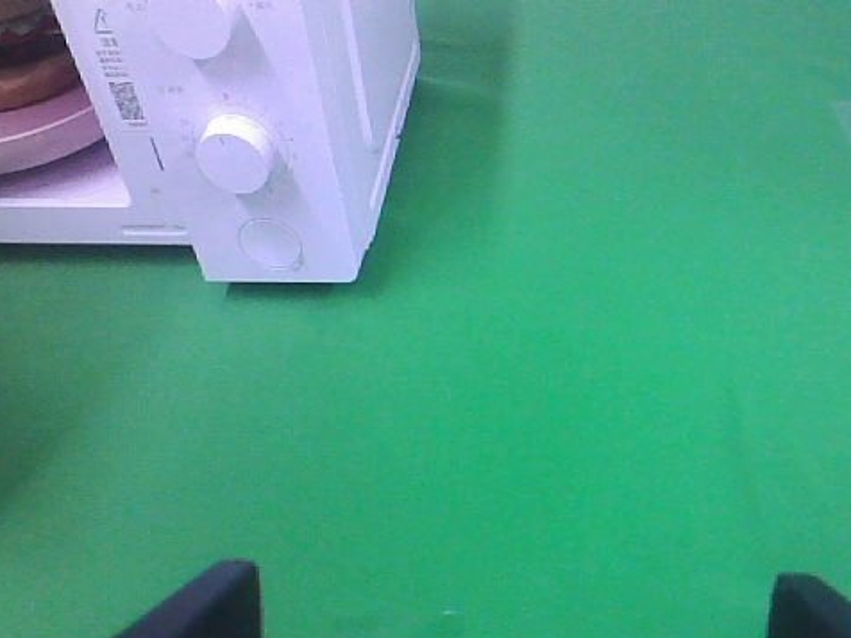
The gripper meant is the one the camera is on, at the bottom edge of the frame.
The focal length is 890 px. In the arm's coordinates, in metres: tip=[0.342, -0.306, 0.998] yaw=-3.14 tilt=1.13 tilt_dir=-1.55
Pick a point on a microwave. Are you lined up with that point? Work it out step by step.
Microwave: at (308, 143)
Where the gripper would land, going straight down: below the picture
Error right in the picture ≈ -0.107 m
Error up in the picture ≈ 0.345 m
Picture right, in the arm's axes = (cos(yaw), sin(yaw)) = (cos(-3.14), sin(-3.14)) = (-1.000, -0.002)
Picture up, in the arm's axes = (-sin(yaw), cos(yaw)) = (0.002, -1.000)
Move = error right × picture right + error up × picture up = -0.107 × (-1.000, -0.002) + 0.345 × (0.002, -1.000) = (0.108, -0.345) m
New position = tip + move = (0.342, -0.306) + (0.108, -0.345) = (0.450, -0.651) m
Distance to move = √(0.108² + (-0.345)²) = 0.362 m
Lined up (within 0.02 m)? 0.362 ≥ 0.02, so no
